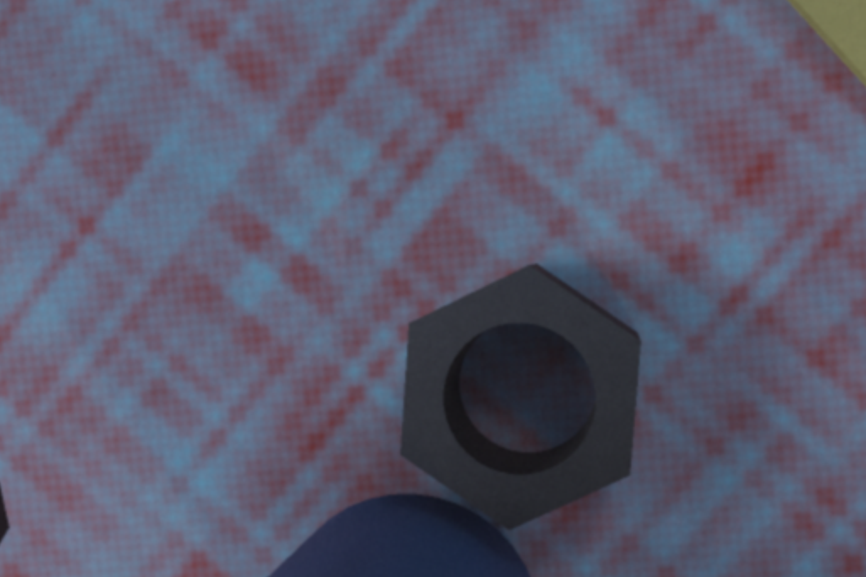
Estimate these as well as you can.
Input: Estimate the distance between the fingertips and the nut. Answer in mm. Just the number.
Output: 6
Input: L/R offset to point (203, 540) from the tips (mm)? Just the number. Count right as positive.
Output: -39
Input: Current distance from fingertips to point (291, 508) (mm)? Just the number.
Output: 33
